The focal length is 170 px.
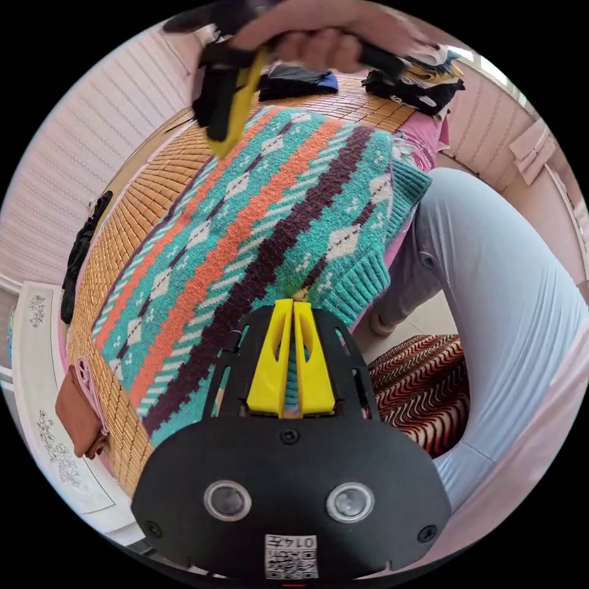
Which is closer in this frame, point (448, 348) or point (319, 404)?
point (319, 404)

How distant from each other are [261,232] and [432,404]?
0.360m

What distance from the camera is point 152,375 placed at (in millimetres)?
163

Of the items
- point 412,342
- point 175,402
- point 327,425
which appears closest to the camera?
point 327,425

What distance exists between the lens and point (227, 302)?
6.84 inches

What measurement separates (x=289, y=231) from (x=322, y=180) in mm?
80

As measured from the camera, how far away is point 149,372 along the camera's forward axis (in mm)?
164

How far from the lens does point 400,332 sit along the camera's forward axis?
2.215 ft

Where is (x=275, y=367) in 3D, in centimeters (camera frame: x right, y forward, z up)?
(-0.9, 7.6, -3.0)

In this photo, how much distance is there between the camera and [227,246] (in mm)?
182

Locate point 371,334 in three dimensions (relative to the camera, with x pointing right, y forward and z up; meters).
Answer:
(0.322, 0.694, -0.142)

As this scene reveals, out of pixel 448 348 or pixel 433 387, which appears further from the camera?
pixel 448 348

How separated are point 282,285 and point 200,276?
9.5 centimetres

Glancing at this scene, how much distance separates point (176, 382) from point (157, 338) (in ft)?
0.192

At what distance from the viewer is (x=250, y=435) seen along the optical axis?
0.045 metres

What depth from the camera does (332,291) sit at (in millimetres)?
165

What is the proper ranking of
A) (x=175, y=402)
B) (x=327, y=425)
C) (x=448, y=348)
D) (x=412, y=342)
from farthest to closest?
(x=412, y=342) > (x=448, y=348) > (x=175, y=402) > (x=327, y=425)

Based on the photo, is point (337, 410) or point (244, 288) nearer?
point (337, 410)

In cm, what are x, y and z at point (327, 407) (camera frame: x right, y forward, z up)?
(1.3, 6.1, -4.2)

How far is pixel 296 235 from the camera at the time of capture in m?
0.172

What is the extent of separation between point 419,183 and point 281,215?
0.210m

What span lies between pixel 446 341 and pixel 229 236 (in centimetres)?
54.8

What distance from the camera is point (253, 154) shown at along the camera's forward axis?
0.185 m
